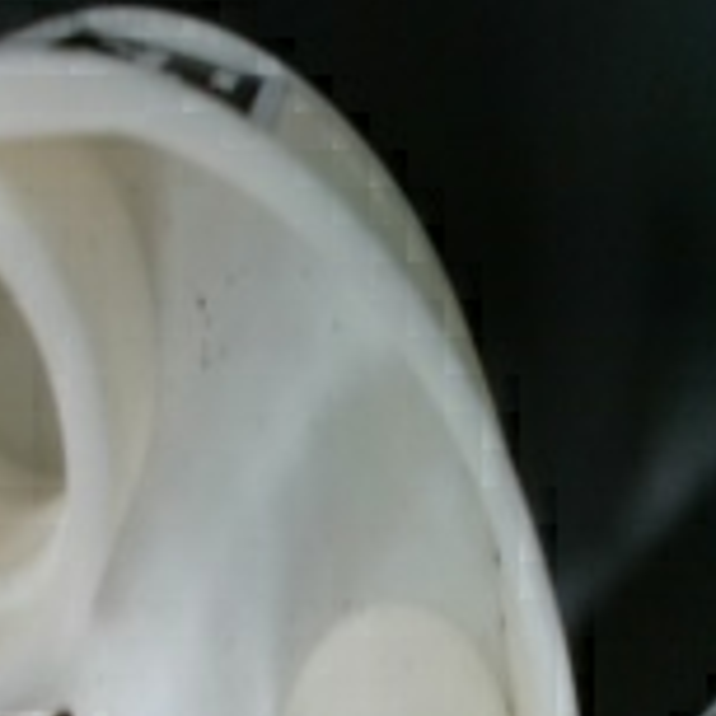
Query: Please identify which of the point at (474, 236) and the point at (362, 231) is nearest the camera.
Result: point at (362, 231)
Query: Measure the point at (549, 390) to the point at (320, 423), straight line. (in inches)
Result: 1.2
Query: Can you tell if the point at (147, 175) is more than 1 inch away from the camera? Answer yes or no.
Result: yes
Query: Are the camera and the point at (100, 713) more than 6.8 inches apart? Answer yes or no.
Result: no
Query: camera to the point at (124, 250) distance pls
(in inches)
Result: 3.2
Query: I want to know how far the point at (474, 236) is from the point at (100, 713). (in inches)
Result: 2.3
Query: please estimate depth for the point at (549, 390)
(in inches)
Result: 3.9
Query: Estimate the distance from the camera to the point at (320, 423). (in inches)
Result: 3.5
